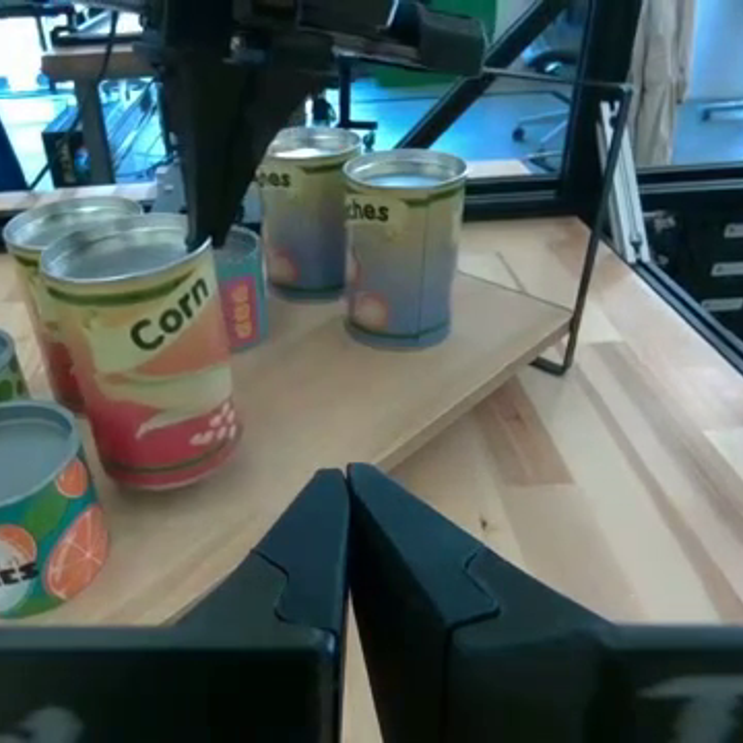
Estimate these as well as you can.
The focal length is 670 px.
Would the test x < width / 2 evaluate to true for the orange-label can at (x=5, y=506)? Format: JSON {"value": "yes"}
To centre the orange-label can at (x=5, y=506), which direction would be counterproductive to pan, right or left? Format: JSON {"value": "right"}
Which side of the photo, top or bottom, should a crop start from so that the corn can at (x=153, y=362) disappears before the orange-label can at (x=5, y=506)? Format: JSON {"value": "top"}
